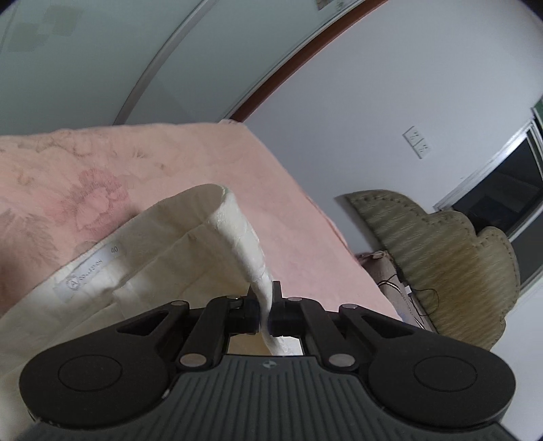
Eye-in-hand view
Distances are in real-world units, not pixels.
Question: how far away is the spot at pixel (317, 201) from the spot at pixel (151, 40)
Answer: about 1223 mm

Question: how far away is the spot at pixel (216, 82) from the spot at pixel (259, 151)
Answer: about 631 mm

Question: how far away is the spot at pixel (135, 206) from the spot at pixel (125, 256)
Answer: about 79 mm

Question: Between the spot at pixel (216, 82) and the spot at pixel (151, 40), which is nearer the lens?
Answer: the spot at pixel (151, 40)

